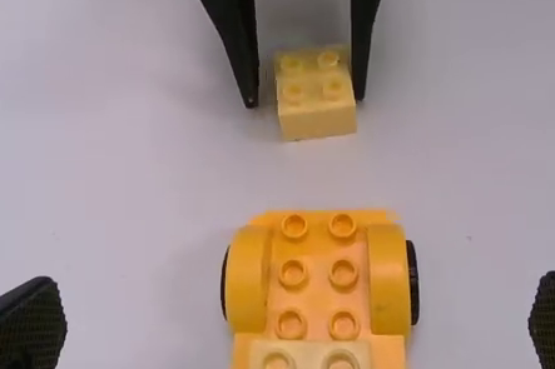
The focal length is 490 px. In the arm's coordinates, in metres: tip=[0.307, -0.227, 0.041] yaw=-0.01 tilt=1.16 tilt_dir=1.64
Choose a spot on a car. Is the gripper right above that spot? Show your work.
Car: at (320, 298)
Spot straight below the gripper: (327, 357)
Error right in the picture ≈ -0.004 m
Error up in the picture ≈ 0.022 m
Picture right, in the arm's axes = (cos(yaw), sin(yaw)) = (cos(-0.01), sin(-0.01)) = (1.000, -0.010)
Picture up, in the arm's axes = (-sin(yaw), cos(yaw)) = (0.010, 1.000)
Move = error right × picture right + error up × picture up = -0.004 × (1.000, -0.010) + 0.022 × (0.010, 1.000) = (-0.004, 0.022) m
Goal = tip + move = (0.307, -0.227) + (-0.004, 0.022) = (0.303, -0.205) m
Distance to move = √((-0.004)² + 0.022²) = 0.022 m
Lined up (within 0.02 m)? 0.022 ≥ 0.02, so no
